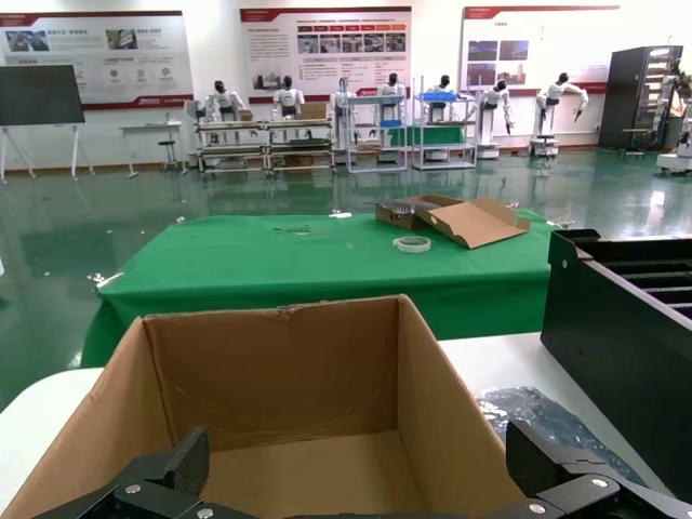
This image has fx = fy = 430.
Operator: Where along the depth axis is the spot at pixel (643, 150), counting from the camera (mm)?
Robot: 6385 mm
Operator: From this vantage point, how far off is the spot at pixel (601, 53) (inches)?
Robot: 273 in
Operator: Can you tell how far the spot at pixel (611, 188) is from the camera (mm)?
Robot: 4924 mm
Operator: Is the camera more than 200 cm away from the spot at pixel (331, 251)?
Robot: no
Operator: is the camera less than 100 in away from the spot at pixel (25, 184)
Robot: no
